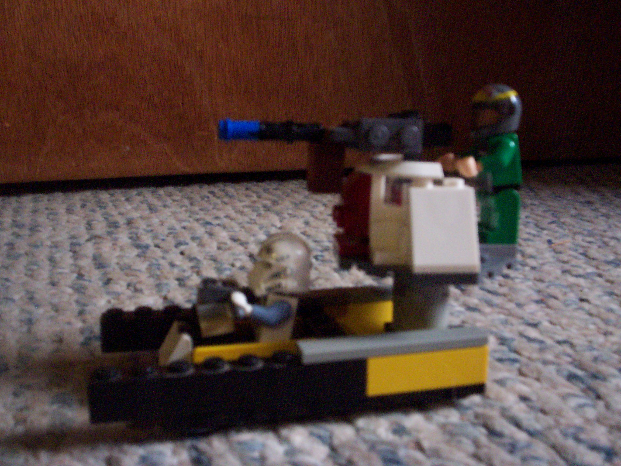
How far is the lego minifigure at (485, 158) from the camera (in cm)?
17.5
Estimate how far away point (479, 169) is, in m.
0.165
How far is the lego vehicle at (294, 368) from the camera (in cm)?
17.7
